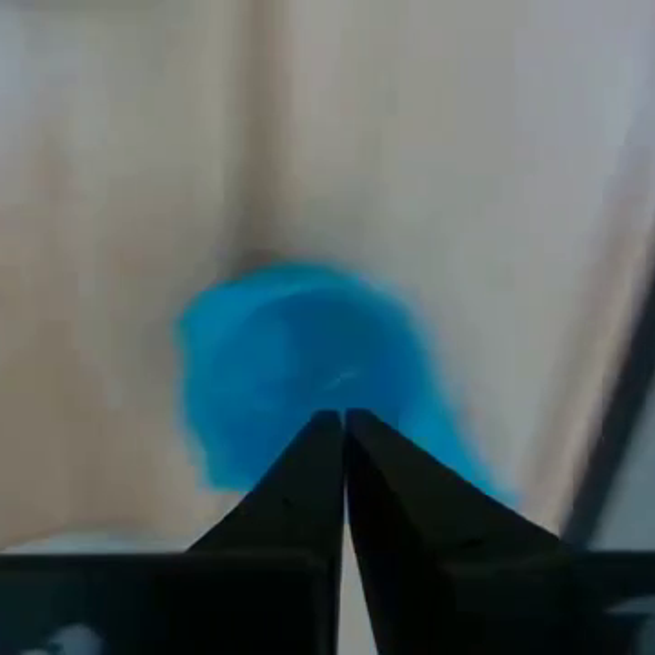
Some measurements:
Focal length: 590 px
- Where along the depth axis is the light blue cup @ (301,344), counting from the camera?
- 169 mm
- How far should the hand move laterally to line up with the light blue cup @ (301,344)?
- left 7 mm
